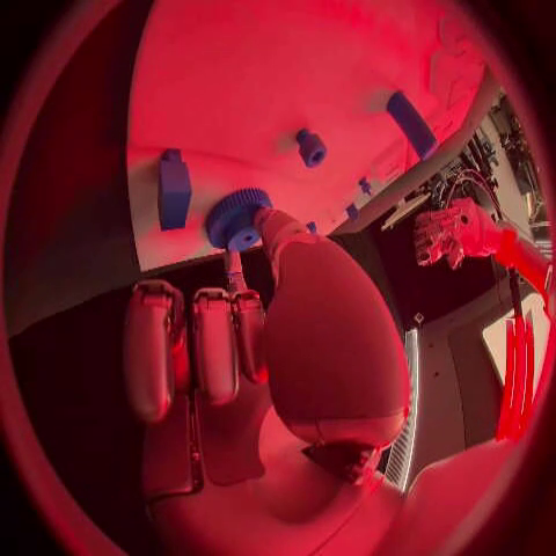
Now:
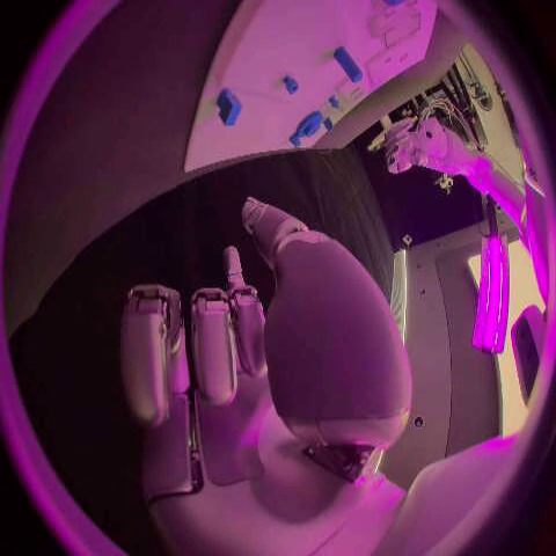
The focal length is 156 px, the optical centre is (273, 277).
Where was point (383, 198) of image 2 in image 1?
[395, 277]
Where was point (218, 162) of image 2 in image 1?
[197, 259]
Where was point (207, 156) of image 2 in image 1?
[176, 254]
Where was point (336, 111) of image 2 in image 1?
[364, 196]
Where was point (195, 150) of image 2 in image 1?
[148, 247]
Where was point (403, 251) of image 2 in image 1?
[415, 331]
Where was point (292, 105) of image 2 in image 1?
[311, 187]
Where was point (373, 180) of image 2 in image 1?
[384, 259]
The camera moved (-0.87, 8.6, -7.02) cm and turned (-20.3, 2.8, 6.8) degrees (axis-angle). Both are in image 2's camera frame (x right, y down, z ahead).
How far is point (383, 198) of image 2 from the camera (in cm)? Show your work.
Match in image 1: (395, 277)
Lens distortion: too large to triangulate
Estimated depth ≈ 205.0 cm
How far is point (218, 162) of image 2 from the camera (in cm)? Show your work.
Match in image 1: (197, 259)
Lens distortion: too large to triangulate
Estimated depth ≈ 21.3 cm
